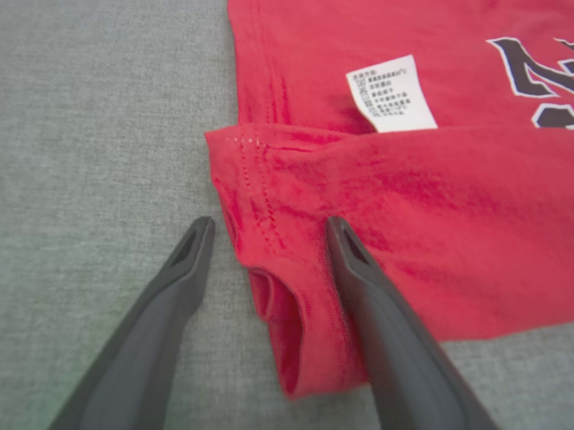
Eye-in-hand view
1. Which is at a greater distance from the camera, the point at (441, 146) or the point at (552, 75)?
The point at (552, 75).
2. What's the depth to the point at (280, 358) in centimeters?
Roughly 8.2 cm.
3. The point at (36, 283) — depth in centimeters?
Roughly 8.3 cm.
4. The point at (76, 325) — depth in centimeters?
Roughly 8.0 cm.
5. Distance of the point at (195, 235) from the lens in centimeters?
Roughly 9.0 cm.
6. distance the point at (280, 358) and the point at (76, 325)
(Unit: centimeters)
Roughly 5.8 cm.
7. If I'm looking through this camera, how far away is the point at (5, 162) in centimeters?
Roughly 9.7 cm.
